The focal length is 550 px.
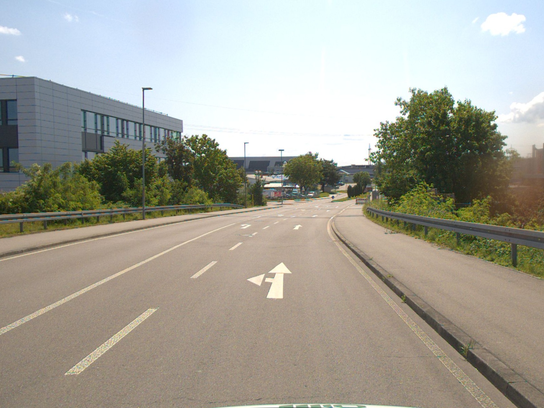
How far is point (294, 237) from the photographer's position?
21.7 metres

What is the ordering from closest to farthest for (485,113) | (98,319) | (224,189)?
1. (98,319)
2. (485,113)
3. (224,189)

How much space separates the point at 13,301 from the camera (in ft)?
26.7

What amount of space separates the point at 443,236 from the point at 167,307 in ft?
37.4

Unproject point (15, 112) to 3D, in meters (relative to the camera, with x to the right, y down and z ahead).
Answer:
(-24.12, -8.21, 52.55)

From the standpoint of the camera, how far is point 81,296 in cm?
844

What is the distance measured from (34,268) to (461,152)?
26278 mm

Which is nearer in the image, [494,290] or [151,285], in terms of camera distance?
[494,290]

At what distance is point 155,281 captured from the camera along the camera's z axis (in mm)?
10098

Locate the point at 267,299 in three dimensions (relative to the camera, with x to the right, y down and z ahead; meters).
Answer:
(-0.06, 1.38, 8.32)

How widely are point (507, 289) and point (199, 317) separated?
4.62 metres

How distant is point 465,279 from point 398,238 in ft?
31.1

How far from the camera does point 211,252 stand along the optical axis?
1522 centimetres

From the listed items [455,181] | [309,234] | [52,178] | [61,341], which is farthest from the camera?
[455,181]

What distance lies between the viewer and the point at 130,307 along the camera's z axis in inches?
303

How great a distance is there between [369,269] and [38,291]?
6522mm

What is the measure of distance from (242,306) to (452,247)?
855 cm

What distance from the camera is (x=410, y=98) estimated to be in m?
36.3

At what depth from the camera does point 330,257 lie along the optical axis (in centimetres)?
1421

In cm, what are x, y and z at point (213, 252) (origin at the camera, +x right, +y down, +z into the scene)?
(-162, 129, 1528)

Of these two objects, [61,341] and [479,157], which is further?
[479,157]

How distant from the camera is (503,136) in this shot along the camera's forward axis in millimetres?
32412

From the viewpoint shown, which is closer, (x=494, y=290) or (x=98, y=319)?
(x=98, y=319)
